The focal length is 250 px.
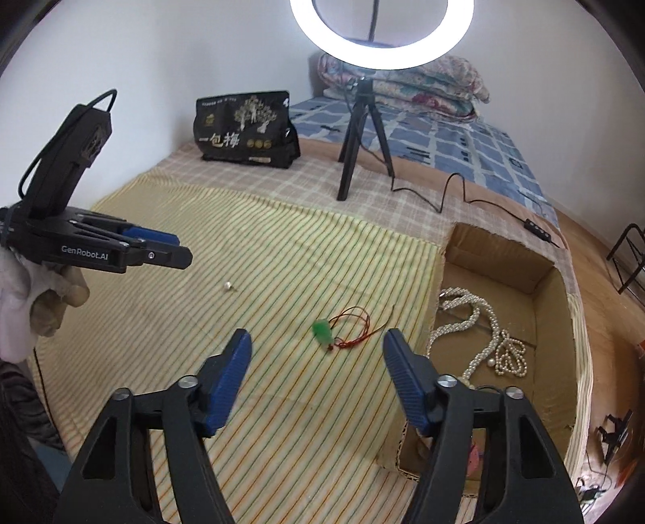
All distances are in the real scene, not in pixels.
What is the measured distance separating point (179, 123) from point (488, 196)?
29.69 inches

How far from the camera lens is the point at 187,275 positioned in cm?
27.1

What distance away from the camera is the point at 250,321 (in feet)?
0.769

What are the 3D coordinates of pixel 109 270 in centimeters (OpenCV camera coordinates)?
(-12.5, 0.1, 11.0)

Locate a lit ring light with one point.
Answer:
[381, 36]

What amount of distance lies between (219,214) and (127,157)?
0.355m

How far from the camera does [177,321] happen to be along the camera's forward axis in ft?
0.761

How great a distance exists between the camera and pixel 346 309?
0.235 meters

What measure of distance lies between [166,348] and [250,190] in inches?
10.93

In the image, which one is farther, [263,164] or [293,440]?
[263,164]

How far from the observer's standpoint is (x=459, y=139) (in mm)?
677

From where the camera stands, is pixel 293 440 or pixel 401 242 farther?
pixel 401 242

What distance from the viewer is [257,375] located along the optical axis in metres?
0.200

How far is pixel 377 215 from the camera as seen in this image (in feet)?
1.118

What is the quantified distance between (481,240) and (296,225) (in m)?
0.233

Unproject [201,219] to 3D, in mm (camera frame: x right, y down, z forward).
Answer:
(-173, -73, 337)

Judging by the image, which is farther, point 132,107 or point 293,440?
point 132,107

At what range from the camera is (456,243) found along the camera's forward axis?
10.19 inches
